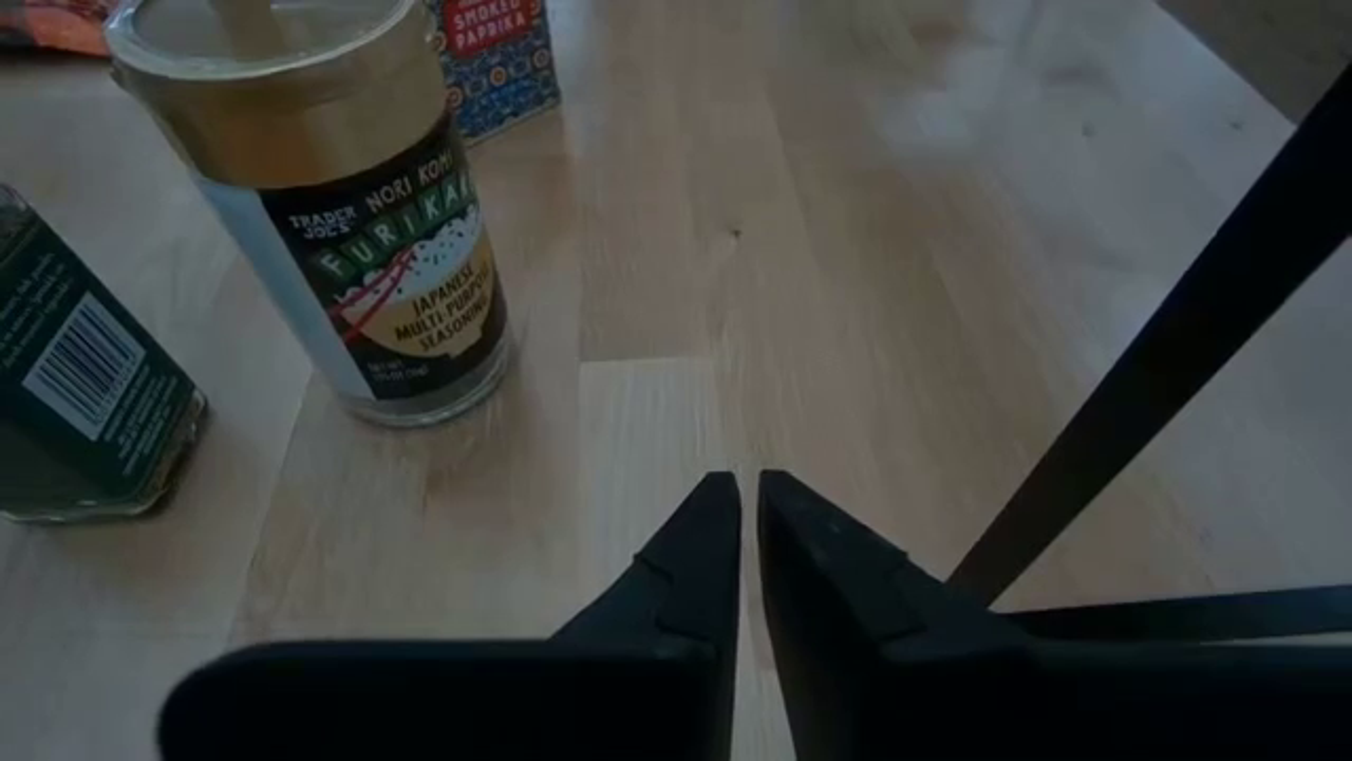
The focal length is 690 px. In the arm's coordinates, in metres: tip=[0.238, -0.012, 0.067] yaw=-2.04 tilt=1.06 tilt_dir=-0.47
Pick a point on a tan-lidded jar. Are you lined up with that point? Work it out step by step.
Tan-lidded jar: at (288, 87)
Spot straight below the gripper: (717, 667)
Offset right in the picture ≈ -0.087 m
Offset up in the picture ≈ 0.069 m
Picture right, in the arm's axes = (cos(yaw), sin(yaw)) = (cos(-2.04), sin(-2.04)) = (-0.452, -0.892)
Picture up, in the arm's axes = (-sin(yaw), cos(yaw)) = (0.892, -0.452)
Move = offset right × picture right + offset up × picture up = -0.087 × (-0.452, -0.892) + 0.069 × (0.892, -0.452) = (0.101, 0.046) m
New position = tip + move = (0.238, -0.012) + (0.101, 0.046) = (0.339, 0.034) m
Distance to move = √(0.101² + 0.046²) = 0.111 m
Lined up (within 0.02 m)? 0.111 ≥ 0.02, so no
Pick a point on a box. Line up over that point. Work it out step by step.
Box: at (495, 49)
Spot straight below the gripper: (717, 667)
Offset right in the picture ≈ -0.090 m
Offset up in the picture ≈ 0.235 m
Picture right, in the arm's axes = (cos(yaw), sin(yaw)) = (cos(-2.04), sin(-2.04)) = (-0.452, -0.892)
Picture up, in the arm's axes = (-sin(yaw), cos(yaw)) = (0.892, -0.452)
Move = offset right × picture right + offset up × picture up = -0.090 × (-0.452, -0.892) + 0.235 × (0.892, -0.452) = (0.250, -0.026) m
New position = tip + move = (0.238, -0.012) + (0.250, -0.026) = (0.488, -0.038) m
Distance to move = √(0.250² + (-0.026)²) = 0.251 m
Lined up already (within 0.02 m)? 0.251 ≥ 0.02, so no
